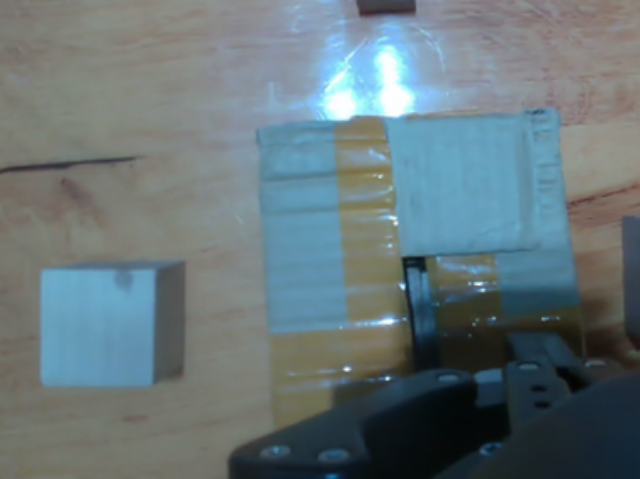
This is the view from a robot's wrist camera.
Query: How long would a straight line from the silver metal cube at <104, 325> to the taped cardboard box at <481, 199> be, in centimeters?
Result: 17.7 centimetres
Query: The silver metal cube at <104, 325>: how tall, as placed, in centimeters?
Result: 4.8 centimetres
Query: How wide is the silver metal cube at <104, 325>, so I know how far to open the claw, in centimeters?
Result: 6.1 centimetres
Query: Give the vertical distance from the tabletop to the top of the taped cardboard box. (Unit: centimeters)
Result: 11.5 centimetres
